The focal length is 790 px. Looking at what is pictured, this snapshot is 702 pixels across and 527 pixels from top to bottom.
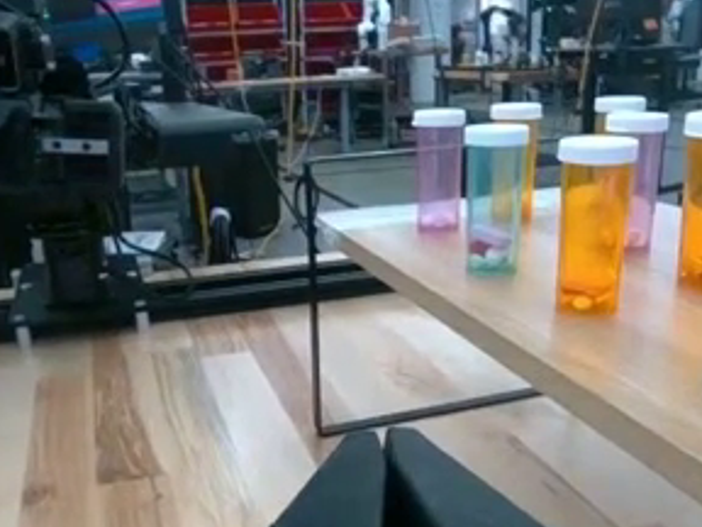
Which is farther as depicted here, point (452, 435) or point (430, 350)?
point (430, 350)

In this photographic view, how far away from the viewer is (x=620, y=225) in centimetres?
29.1

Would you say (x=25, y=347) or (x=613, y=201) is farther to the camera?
(x=25, y=347)

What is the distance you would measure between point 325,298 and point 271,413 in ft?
0.85

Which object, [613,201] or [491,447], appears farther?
[491,447]

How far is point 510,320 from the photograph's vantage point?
296 mm

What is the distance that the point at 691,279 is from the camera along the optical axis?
332 mm

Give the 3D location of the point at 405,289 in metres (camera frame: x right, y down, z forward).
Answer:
(0.024, 0.012, 0.361)

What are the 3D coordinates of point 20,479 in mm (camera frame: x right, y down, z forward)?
(-205, 134, 468)

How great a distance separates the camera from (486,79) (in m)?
3.96

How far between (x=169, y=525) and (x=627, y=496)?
257mm

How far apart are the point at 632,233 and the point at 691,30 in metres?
3.94

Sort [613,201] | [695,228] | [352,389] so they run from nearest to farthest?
[613,201] → [695,228] → [352,389]

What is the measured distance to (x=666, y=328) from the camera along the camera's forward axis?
28.3cm

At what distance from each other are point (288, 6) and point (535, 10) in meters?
1.18

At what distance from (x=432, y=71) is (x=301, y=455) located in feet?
11.94

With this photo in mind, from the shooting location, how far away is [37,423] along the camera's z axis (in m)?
0.54

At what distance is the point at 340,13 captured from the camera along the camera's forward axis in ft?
12.47

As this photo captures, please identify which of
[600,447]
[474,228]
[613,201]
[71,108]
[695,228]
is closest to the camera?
[613,201]

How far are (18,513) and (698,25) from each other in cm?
407.7

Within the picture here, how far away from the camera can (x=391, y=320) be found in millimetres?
736

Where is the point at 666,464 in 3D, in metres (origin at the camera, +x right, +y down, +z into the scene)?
(0.083, 0.053, 0.208)

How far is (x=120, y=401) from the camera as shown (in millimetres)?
576
